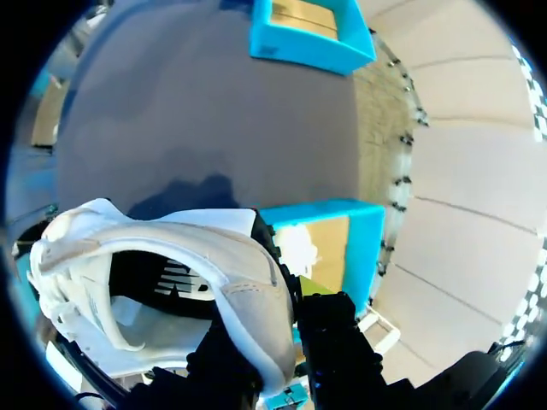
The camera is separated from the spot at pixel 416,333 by 119.0 cm.
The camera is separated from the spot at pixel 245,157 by 39.6 cm.
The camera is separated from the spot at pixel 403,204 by 178.1 cm.
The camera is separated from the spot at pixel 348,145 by 49.0 cm.
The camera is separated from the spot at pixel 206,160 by 36.4 cm.
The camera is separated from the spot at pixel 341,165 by 49.5 cm.
